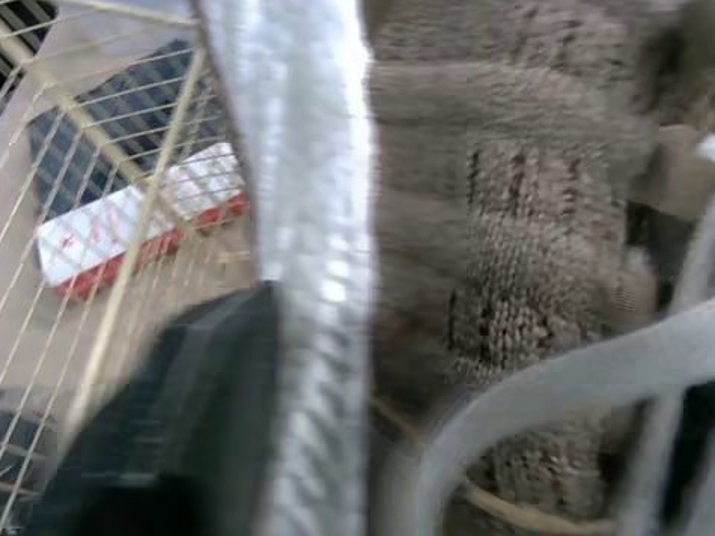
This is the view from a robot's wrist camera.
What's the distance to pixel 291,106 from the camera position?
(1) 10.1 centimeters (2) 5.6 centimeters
1
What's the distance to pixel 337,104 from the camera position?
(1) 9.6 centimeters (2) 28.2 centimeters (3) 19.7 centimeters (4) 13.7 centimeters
1
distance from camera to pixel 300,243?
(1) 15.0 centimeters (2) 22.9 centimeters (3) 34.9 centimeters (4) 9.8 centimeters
4
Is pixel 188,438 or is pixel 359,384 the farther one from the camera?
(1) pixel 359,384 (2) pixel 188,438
1
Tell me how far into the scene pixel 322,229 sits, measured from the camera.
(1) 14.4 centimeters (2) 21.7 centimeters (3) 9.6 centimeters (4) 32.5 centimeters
3
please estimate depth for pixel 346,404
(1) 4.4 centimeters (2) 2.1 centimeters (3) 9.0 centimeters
3
